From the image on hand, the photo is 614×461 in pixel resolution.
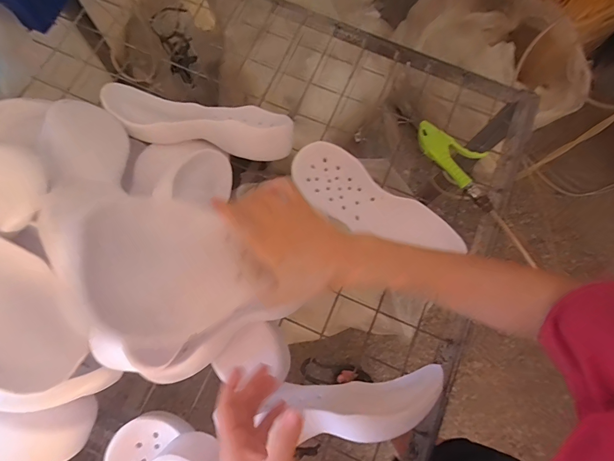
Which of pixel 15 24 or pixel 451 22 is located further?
pixel 451 22

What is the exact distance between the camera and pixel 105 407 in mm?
503

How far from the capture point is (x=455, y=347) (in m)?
0.532

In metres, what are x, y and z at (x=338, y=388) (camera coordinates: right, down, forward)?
(0.045, 0.225, 0.498)

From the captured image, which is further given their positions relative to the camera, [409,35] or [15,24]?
[409,35]

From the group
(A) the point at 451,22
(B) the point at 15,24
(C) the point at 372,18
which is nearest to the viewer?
(B) the point at 15,24

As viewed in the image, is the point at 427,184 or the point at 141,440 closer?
the point at 141,440

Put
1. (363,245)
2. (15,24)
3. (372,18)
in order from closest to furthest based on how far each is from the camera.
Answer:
(363,245)
(15,24)
(372,18)

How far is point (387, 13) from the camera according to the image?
5.493 ft

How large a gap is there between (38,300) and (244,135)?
1.090 ft

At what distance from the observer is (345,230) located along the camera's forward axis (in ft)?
1.768

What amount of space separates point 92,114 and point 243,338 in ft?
1.248

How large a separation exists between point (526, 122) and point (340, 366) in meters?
0.945

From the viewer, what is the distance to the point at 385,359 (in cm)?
124.7

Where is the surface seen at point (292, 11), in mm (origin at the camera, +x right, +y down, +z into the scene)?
(-29, -436, 697)

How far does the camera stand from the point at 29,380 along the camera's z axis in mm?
348

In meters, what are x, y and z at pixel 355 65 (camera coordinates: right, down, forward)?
(0.093, -0.315, 0.670)

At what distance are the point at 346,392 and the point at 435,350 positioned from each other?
15.3cm

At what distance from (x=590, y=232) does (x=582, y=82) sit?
27.95 inches

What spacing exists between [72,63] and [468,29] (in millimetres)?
1358

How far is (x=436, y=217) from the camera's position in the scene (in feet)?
1.779

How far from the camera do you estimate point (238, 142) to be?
0.540 meters

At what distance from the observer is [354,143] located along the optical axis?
143.8cm
